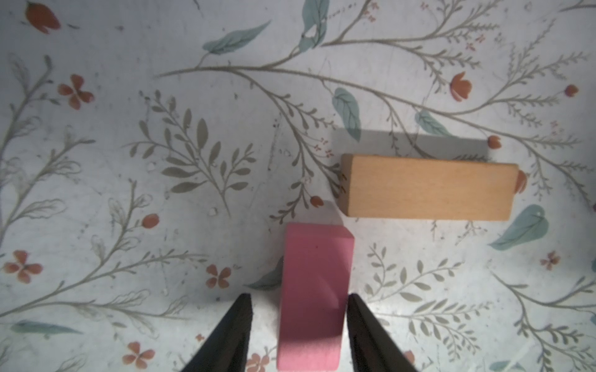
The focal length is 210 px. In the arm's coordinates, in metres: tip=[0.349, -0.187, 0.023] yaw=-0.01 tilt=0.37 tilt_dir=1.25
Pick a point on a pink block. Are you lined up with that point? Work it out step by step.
Pink block: at (314, 274)
Where the gripper would land: (298, 303)
Offset right in the image ≈ 0.006 m
Offset up in the image ≈ 0.018 m
Image right, in the arm's axes = (cos(yaw), sin(yaw)) = (cos(-0.01), sin(-0.01)) = (1.000, -0.010)
Image up, in the arm's axes = (-sin(yaw), cos(yaw)) = (0.010, 1.000)
Move = offset right · image right + offset up · image up = 0.006 · (1.000, -0.010) + 0.018 · (0.010, 1.000) = (0.006, 0.018) m
New position = tip + move = (0.349, -0.187) + (0.006, 0.018) = (0.355, -0.169) m
Length of the move = √(0.006² + 0.018²) = 0.019 m
Lined up (within 0.02 m)? 0.019 < 0.02, so yes
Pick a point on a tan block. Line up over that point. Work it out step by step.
Tan block: at (429, 188)
Where the gripper would land: (298, 303)
Offset right in the image ≈ 0.055 m
Offset up in the image ≈ 0.050 m
Image right, in the arm's axes = (cos(yaw), sin(yaw)) = (cos(-0.01), sin(-0.01)) = (1.000, -0.010)
Image up, in the arm's axes = (-sin(yaw), cos(yaw)) = (0.010, 1.000)
Move = offset right · image right + offset up · image up = 0.055 · (1.000, -0.010) + 0.050 · (0.010, 1.000) = (0.056, 0.049) m
New position = tip + move = (0.349, -0.187) + (0.056, 0.049) = (0.405, -0.138) m
Length of the move = √(0.056² + 0.049²) = 0.074 m
Already lined up (within 0.02 m)? 0.074 ≥ 0.02, so no
